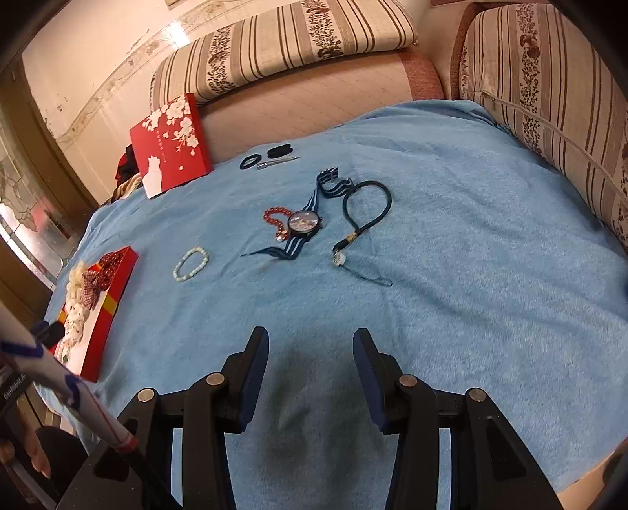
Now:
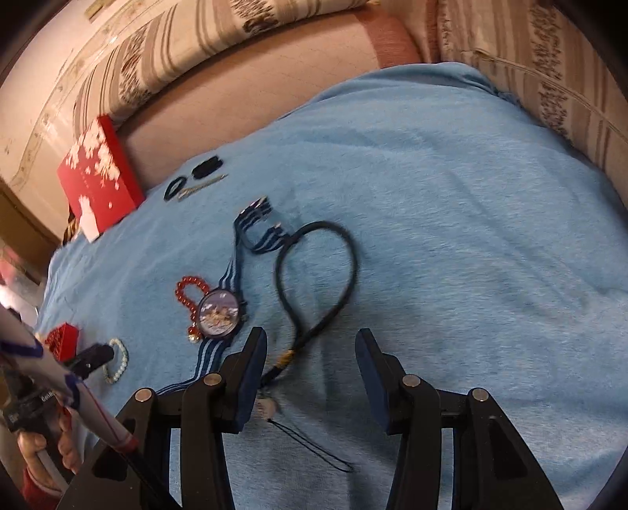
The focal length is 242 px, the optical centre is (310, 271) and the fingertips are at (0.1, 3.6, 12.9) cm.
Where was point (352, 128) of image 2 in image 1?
[390, 139]
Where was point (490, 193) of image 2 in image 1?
[470, 179]
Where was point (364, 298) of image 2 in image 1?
[394, 215]
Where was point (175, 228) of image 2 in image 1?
[259, 183]
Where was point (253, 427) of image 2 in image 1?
[328, 272]
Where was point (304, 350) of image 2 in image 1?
[361, 235]
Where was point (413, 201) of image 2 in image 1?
[424, 178]
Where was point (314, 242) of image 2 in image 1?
[367, 190]
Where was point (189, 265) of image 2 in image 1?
[277, 201]
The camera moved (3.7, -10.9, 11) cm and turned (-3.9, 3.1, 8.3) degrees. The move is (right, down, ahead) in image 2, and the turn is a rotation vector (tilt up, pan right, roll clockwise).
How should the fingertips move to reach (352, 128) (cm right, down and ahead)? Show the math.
Match in image 1: (390, 139)
Lens distortion: too large to triangulate
Depth ≈ 24.4 cm
Right of the camera ≈ 4.9 cm
Down from the camera ≈ -16.7 cm
Offset = (right, down, depth) − fingertips = (4.9, -16.7, 24.4) − (0.1, 3.6, 12.9) = (4.8, -20.3, 11.5) cm
Would the fingertips close on that exact spot? no
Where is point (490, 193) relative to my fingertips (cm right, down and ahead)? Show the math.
Match in image 1: (470, 179)
Lens distortion: too large to triangulate
Depth ≈ 14.3 cm
Right of the camera ≈ 14.1 cm
Down from the camera ≈ -6.1 cm
Offset = (right, down, depth) − fingertips = (14.1, -6.1, 14.3) − (0.1, 3.6, 12.9) = (14.0, -9.7, 1.4) cm
Would the fingertips close on that exact spot? no
